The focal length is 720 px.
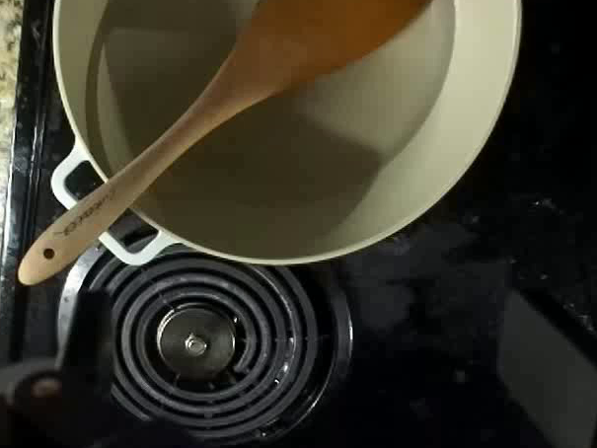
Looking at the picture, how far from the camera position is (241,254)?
43.6cm

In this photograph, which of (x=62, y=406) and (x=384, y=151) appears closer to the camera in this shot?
(x=62, y=406)

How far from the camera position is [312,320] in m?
0.562

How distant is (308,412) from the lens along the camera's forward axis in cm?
59.2

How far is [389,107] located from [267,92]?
9.2 centimetres

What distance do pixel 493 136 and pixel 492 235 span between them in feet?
0.239

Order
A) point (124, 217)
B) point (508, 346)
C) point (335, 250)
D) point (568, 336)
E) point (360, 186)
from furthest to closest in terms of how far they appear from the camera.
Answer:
point (124, 217)
point (360, 186)
point (335, 250)
point (508, 346)
point (568, 336)

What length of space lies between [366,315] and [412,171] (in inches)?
6.02

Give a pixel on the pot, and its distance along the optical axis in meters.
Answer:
(485,40), 0.437 meters

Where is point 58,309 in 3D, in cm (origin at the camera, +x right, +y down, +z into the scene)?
(-19.1, 6.8, 55.6)

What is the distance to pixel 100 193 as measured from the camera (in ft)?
1.292

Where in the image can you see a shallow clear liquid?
[331, 160]

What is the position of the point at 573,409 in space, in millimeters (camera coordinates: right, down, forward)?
(50, 34, 142)

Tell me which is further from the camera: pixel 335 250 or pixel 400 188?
pixel 400 188

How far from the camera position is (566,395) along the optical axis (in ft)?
0.476

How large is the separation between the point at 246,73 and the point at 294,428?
30.3 cm

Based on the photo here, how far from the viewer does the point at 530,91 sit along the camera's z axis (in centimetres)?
53.9

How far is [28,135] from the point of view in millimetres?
509

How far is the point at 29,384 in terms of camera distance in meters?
0.109
